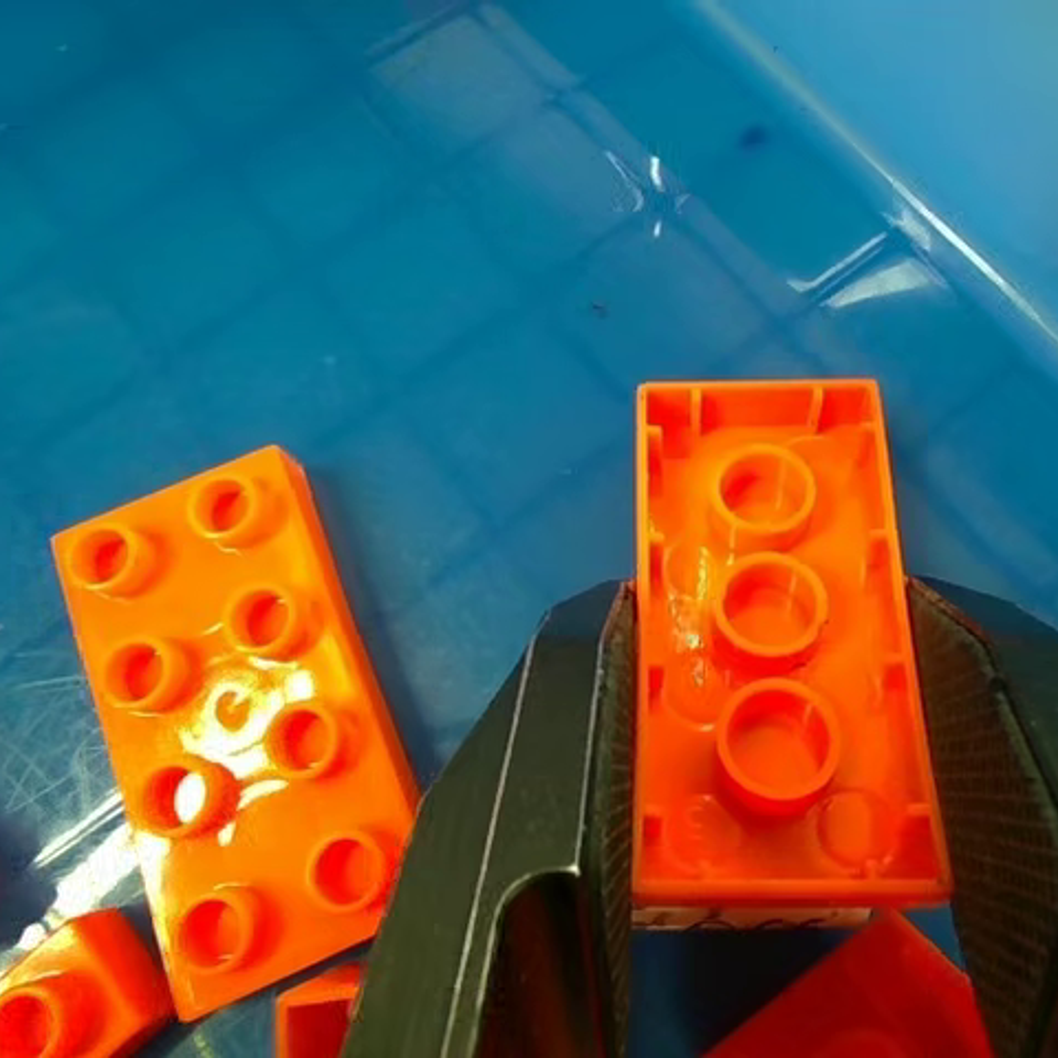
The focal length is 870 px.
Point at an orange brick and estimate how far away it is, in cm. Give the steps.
Location: (265, 783)
Endpoints: (184, 484), (313, 961)
Size in pixels = √((313 − 184)² + (961 − 484)²) = 494 px
Physical size ≈ 6.2 cm
Distance from the camera = focal length × physical size / size in pixels = 870 × 6.2 / 494 = 10.9 cm
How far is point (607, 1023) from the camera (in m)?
0.066
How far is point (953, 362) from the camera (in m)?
0.128
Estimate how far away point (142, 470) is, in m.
0.126
